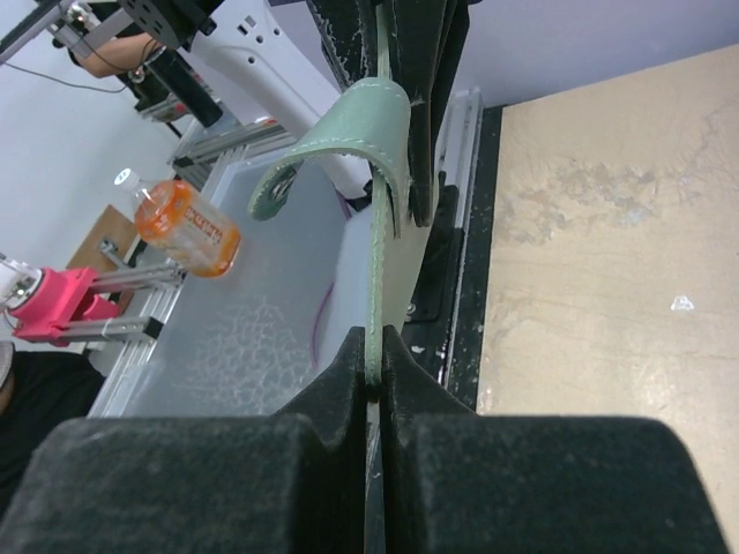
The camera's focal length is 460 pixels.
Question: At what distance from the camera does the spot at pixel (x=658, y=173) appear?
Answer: roughly 479 mm

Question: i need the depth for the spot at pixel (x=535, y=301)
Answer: roughly 469 mm

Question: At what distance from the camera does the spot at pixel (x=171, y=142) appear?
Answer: roughly 2770 mm

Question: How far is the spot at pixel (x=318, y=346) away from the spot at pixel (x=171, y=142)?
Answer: roughly 2676 mm

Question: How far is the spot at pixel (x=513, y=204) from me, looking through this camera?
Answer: roughly 551 mm

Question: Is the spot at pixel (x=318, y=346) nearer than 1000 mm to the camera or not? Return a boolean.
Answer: true

